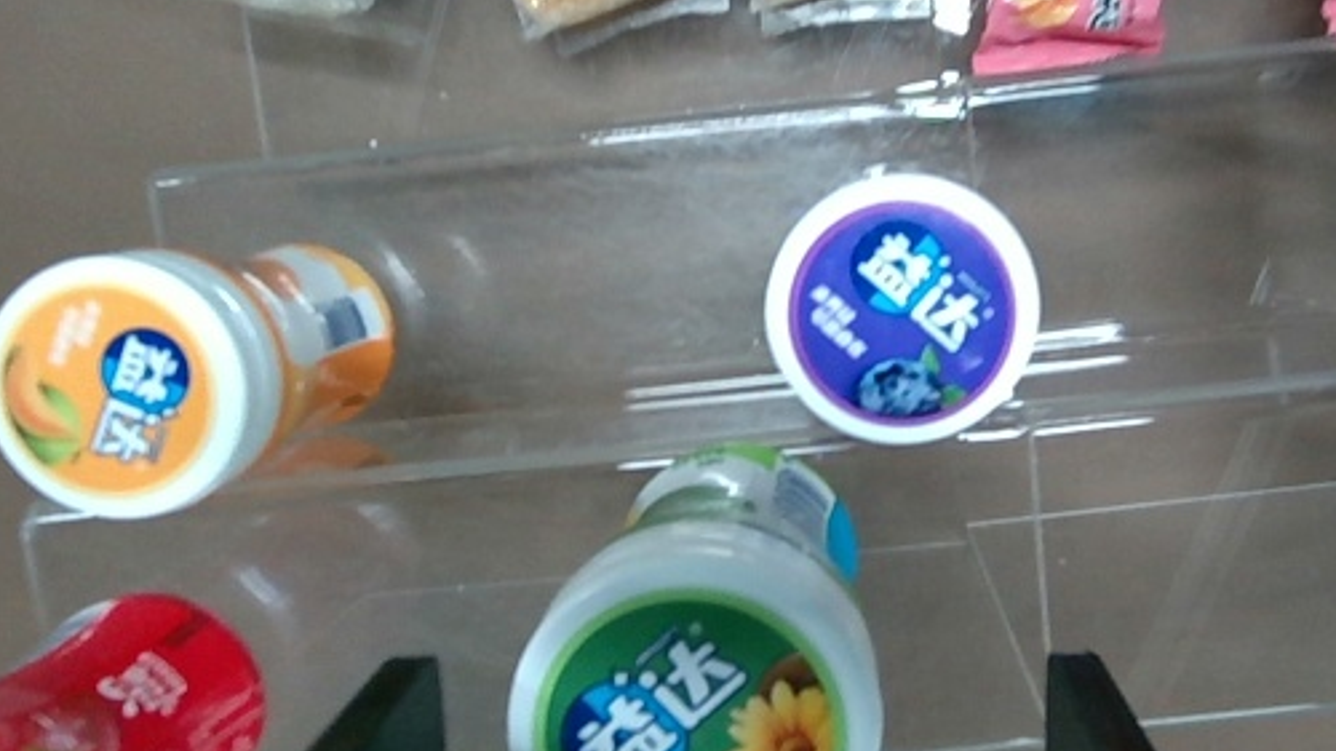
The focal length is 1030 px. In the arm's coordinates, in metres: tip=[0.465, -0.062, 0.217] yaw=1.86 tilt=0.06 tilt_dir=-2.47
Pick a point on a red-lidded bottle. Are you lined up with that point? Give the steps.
Red-lidded bottle: pixel (86, 725)
Going straight down, the gripper lands at: (754, 665)
Gap right in the image ≈ -0.127 m
Gap up in the image ≈ -0.024 m
Image right, in the arm's axes = (cos(yaw), sin(yaw)) = (cos(1.86), sin(1.86)) = (-0.285, 0.958)
Image up, in the arm's axes = (-sin(yaw), cos(yaw)) = (-0.958, -0.285)
Move = gap right · image right + gap up · image up = -0.127 · (-0.285, 0.958) + (-0.024) · (-0.958, -0.285) = (0.059, -0.115) m
Goal = tip + move = (0.465, -0.062) + (0.059, -0.115) = (0.524, -0.177) m
Distance to move = √(0.059² + (-0.115)²) = 0.129 m
Lined up (within 0.02 m)? 0.129 ≥ 0.02, so no
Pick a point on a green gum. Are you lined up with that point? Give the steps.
Green gum: pixel (696, 709)
Going straight down, the gripper lands at: (754, 665)
Gap right in the image ≈ -0.008 m
Gap up in the image ≈ -0.004 m
Image right, in the arm's axes = (cos(yaw), sin(yaw)) = (cos(1.86), sin(1.86)) = (-0.285, 0.958)
Image up, in the arm's axes = (-sin(yaw), cos(yaw)) = (-0.958, -0.285)
Move = gap right · image right + gap up · image up = -0.008 · (-0.285, 0.958) + (-0.004) · (-0.958, -0.285) = (0.006, -0.007) m
Goal = tip + move = (0.465, -0.062) + (0.006, -0.007) = (0.471, -0.069) m
Distance to move = √(0.006² + (-0.007)²) = 0.009 m
Lined up (within 0.02 m)? 0.009 < 0.02, so yes
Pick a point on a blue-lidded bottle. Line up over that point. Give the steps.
Blue-lidded bottle: pixel (901, 311)
Going straight down, the gripper lands at: (754, 665)
Gap right in the image ≈ 0.025 m
Gap up in the image ≈ 0.049 m
Image right, in the arm's axes = (cos(yaw), sin(yaw)) = (cos(1.86), sin(1.86)) = (-0.285, 0.958)
Image up, in the arm's axes = (-sin(yaw), cos(yaw)) = (-0.958, -0.285)
Move = gap right · image right + gap up · image up = 0.025 · (-0.285, 0.958) + 0.049 · (-0.958, -0.285) = (-0.054, 0.010) m
Goal = tip + move = (0.465, -0.062) + (-0.054, 0.010) = (0.411, -0.052) m
Distance to move = √((-0.054)² + 0.010²) = 0.055 m
Lined up to begin with (within 0.02 m)? 0.055 ≥ 0.02, so no
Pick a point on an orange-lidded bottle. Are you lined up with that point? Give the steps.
Orange-lidded bottle: pixel (153, 380)
Going straight down, the gripper lands at: (754, 665)
Gap right in the image ≈ -0.127 m
Gap up in the image ≈ 0.038 m
Image right, in the arm's axes = (cos(yaw), sin(yaw)) = (cos(1.86), sin(1.86)) = (-0.285, 0.958)
Image up, in the arm's axes = (-sin(yaw), cos(yaw)) = (-0.958, -0.285)
Move = gap right · image right + gap up · image up = -0.127 · (-0.285, 0.958) + 0.038 · (-0.958, -0.285) = (0.000, -0.132) m
Goal = tip + move = (0.465, -0.062) + (0.000, -0.132) = (0.465, -0.194) m
Distance to move = √(0.000² + (-0.132)²) = 0.132 m
Lined up (within 0.02 m)? 0.132 ≥ 0.02, so no
